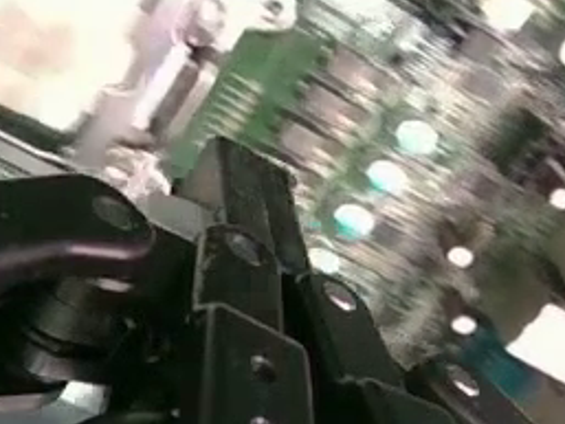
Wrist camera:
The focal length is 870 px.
Comparing the surface at (495, 139) with the cpu seen at (29, 29), the nearer to the camera is the cpu seen at (29, 29).
Comparing the surface at (361, 20) with the surface at (223, 414), the nearer to the camera is the surface at (223, 414).
Comparing the surface at (480, 152) with the surface at (187, 422), the nearer to the camera is the surface at (187, 422).
Comparing the surface at (297, 247) with the surface at (491, 77), the nearer to the camera is the surface at (297, 247).
The cpu seen at (29, 29) and the surface at (187, 422) sit about 14 centimetres from each other.
